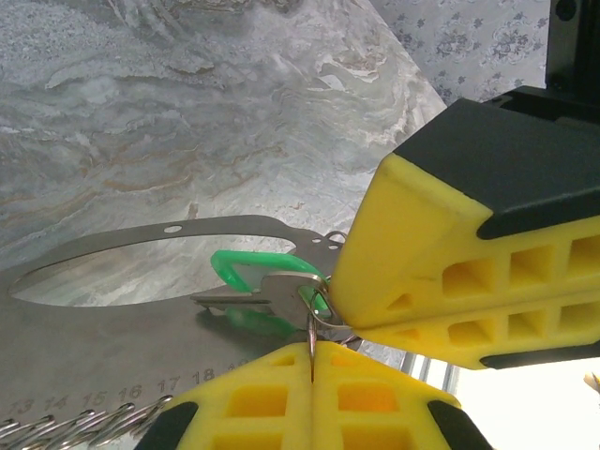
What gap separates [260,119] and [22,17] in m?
0.154

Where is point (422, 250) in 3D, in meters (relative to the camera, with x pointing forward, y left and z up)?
(0.071, -0.023, -0.005)

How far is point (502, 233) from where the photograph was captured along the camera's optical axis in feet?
0.219

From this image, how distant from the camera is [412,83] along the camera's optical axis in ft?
1.690

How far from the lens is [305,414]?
2.36 inches

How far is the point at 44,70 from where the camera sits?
0.200 m

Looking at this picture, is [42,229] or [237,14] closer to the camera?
[42,229]

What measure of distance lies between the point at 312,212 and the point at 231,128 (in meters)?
0.088

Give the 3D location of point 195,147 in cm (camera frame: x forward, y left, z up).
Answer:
(24.4, 7.2, 5.2)

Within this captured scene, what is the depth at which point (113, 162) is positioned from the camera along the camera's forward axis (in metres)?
0.206

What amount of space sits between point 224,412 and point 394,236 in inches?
1.82

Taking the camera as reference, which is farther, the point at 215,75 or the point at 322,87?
the point at 322,87

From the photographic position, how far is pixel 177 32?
0.271 meters

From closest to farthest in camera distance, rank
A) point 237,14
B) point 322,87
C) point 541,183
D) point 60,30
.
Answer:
point 541,183
point 60,30
point 237,14
point 322,87

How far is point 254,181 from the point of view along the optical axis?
26.6 centimetres

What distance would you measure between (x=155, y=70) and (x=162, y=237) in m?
0.120

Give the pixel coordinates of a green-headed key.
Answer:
[246, 273]

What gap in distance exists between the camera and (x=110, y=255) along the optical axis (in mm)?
187
